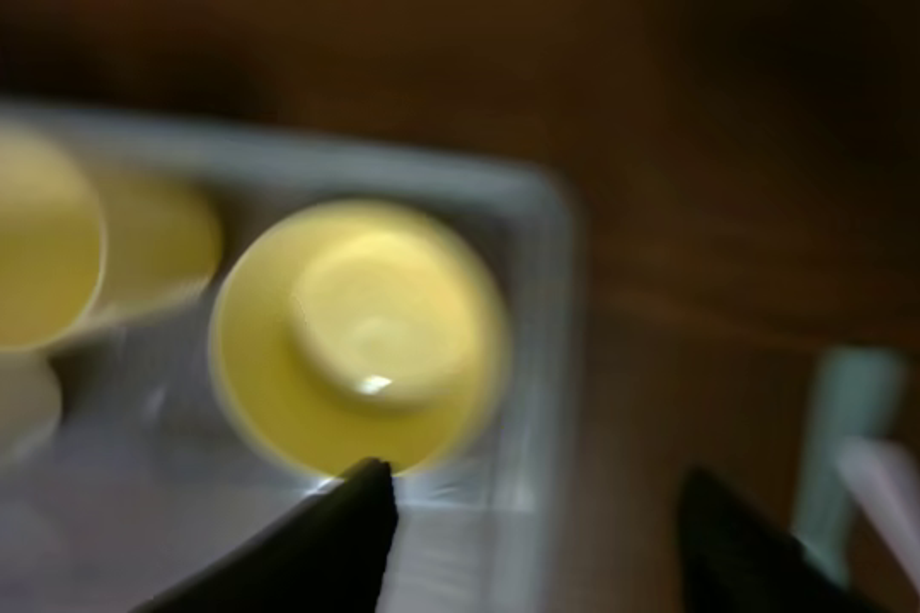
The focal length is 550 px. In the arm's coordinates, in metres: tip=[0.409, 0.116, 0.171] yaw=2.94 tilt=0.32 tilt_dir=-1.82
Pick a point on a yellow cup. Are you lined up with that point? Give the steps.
Yellow cup: at (104, 232)
Going straight down, the gripper lands at: (526, 332)
Gap right in the picture ≈ -0.142 m
Gap up in the picture ≈ 0.049 m
Picture right, in the arm's axes = (cos(yaw), sin(yaw)) = (cos(2.94), sin(2.94)) = (-0.980, 0.200)
Picture up, in the arm's axes = (-sin(yaw), cos(yaw)) = (-0.200, -0.980)
Move = gap right · picture right + gap up · picture up = -0.142 · (-0.980, 0.200) + 0.049 · (-0.200, -0.980) = (0.129, -0.076) m
New position = tip + move = (0.409, 0.116) + (0.129, -0.076) = (0.538, 0.040) m
Distance to move = √(0.129² + (-0.076)²) = 0.150 m
Lined up (within 0.02 m)? 0.150 ≥ 0.02, so no
